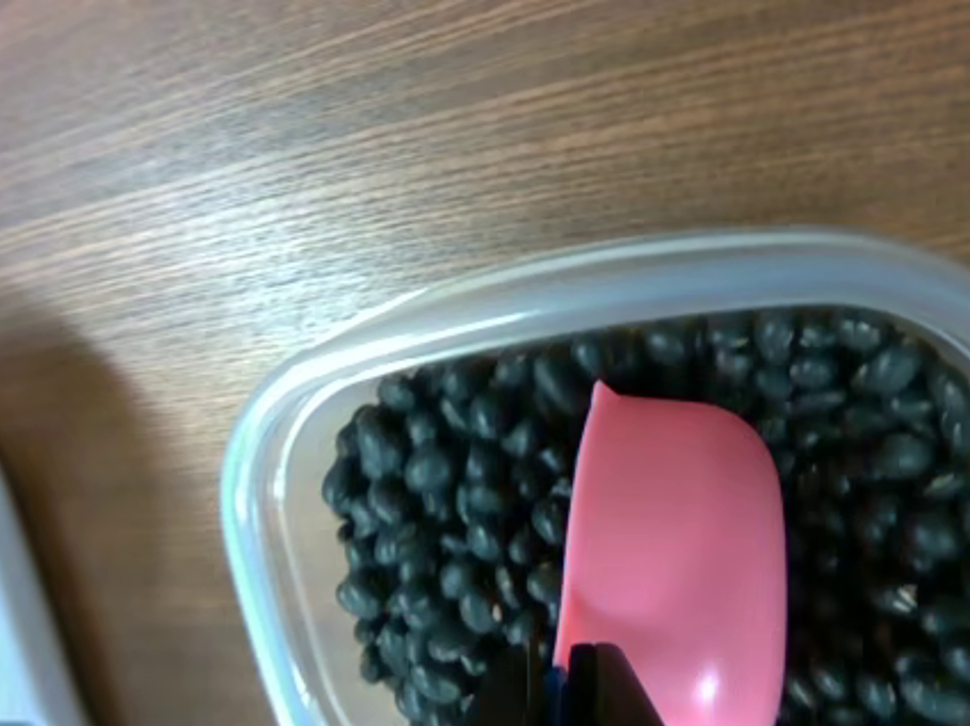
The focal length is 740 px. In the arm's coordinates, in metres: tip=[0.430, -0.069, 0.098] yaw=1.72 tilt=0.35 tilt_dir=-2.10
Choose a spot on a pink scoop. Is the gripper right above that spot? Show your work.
Pink scoop: at (674, 592)
Spot straight below the gripper: (607, 593)
Offset right in the picture ≈ 0.010 m
Offset up in the picture ≈ 0.000 m
Picture right, in the arm's axes = (cos(yaw), sin(yaw)) = (cos(1.72), sin(1.72)) = (-0.149, 0.989)
Picture up, in the arm's axes = (-sin(yaw), cos(yaw)) = (-0.989, -0.149)
Move = offset right * picture right + offset up * picture up = 0.010 * (-0.149, 0.989) + 0.000 * (-0.989, -0.149) = (-0.001, 0.010) m
New position = tip + move = (0.430, -0.069) + (-0.001, 0.010) = (0.429, -0.059) m
Distance to move = sqrt((-0.001)^2 + 0.010^2) = 0.010 m
Lined up (within 0.02 m)? 0.010 < 0.02, so yes
